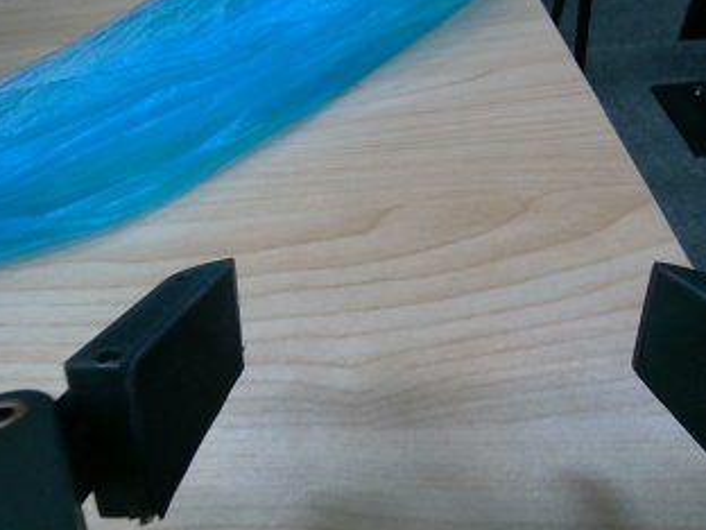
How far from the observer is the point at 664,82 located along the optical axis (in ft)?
4.359

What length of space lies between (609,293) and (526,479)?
63 millimetres

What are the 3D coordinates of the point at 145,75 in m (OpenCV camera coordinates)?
(-0.113, -0.104, 0.277)

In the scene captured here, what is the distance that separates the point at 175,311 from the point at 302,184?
134 mm

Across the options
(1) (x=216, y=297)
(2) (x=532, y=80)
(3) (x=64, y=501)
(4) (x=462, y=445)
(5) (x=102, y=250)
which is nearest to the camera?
(3) (x=64, y=501)

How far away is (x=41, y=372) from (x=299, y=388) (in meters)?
0.083

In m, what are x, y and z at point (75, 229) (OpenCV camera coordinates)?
(-0.111, -0.014, 0.206)

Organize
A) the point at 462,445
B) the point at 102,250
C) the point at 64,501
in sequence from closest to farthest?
the point at 64,501 < the point at 462,445 < the point at 102,250

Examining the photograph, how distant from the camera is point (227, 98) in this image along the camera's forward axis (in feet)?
0.835

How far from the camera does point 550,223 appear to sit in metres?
0.166

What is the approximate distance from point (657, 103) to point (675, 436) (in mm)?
1473

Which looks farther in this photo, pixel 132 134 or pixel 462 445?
pixel 132 134

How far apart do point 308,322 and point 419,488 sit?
6.0cm

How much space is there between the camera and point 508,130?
0.206m

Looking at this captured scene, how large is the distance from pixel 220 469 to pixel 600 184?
15.6cm

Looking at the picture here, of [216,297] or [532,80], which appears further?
[532,80]

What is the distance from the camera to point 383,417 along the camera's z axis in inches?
5.06

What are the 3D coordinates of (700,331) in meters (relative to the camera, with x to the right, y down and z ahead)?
(0.056, 0.011, 0.075)

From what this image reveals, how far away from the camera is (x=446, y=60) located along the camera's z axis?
0.255 meters

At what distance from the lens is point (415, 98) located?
0.235m

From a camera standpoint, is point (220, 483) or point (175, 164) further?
point (175, 164)

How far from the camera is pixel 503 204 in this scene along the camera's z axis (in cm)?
17.5

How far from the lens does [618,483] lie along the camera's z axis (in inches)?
4.23
